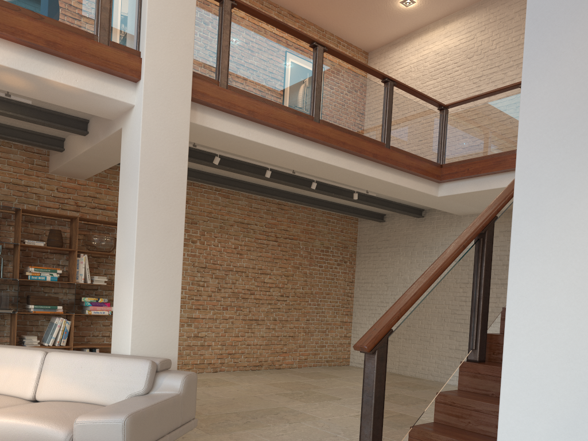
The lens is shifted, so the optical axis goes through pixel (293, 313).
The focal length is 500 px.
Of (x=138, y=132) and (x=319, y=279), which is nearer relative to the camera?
(x=138, y=132)

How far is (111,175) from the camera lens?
7049 millimetres

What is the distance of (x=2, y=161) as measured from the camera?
6.20 m

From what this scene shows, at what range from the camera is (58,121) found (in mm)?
5140

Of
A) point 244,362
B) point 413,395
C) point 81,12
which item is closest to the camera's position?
point 413,395

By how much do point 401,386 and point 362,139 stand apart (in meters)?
3.97

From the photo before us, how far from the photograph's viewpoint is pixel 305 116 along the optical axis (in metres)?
5.43

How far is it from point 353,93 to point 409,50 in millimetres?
4398

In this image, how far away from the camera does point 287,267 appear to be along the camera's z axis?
916 cm

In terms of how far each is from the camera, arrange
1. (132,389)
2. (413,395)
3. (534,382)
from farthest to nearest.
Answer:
(132,389) → (413,395) → (534,382)

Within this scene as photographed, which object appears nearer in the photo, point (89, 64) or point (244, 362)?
point (89, 64)

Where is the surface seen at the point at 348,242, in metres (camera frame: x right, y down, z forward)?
(1.11, -1.45, 10.11)

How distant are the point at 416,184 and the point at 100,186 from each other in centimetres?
435

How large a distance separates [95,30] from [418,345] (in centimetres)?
357

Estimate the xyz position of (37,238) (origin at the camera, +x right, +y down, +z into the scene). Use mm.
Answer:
(-3329, -977, 6499)

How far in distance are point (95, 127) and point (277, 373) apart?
16.0 ft

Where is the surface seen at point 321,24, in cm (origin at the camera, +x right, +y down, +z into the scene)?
(50, -534, 926)

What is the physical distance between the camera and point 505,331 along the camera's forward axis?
1699 mm

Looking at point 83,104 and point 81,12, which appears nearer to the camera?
point 81,12

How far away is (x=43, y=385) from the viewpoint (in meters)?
3.82

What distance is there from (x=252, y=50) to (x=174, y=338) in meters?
2.98

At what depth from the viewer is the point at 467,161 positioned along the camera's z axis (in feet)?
22.0

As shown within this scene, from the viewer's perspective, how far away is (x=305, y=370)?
9.19 meters
